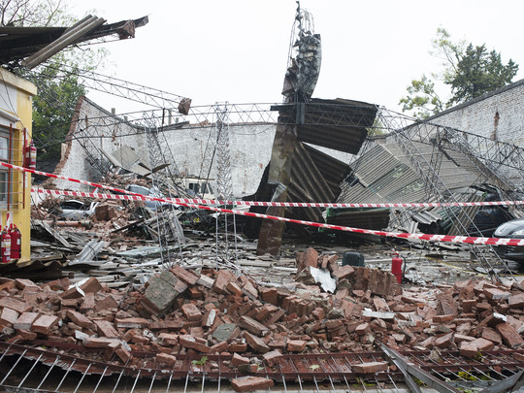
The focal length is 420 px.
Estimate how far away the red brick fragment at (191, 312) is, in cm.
468.8
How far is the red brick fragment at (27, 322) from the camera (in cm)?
399.6
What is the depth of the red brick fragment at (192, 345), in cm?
413.7
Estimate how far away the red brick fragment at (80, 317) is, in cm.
421.9
